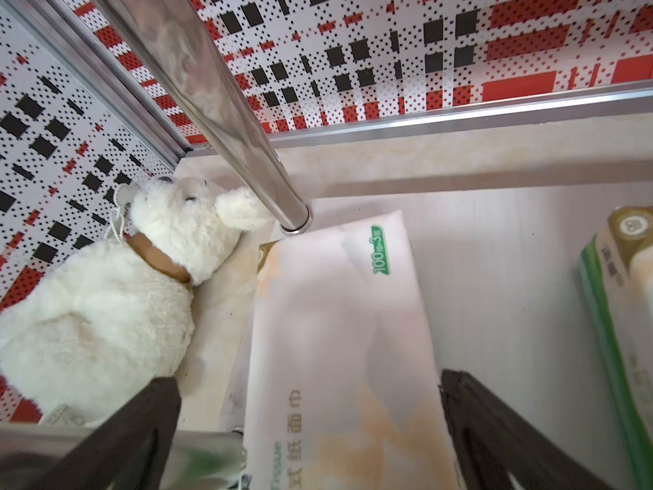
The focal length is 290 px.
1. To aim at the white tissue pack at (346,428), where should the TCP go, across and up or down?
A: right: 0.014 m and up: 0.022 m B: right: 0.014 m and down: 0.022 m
B
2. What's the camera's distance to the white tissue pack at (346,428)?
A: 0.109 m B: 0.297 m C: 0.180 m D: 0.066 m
A
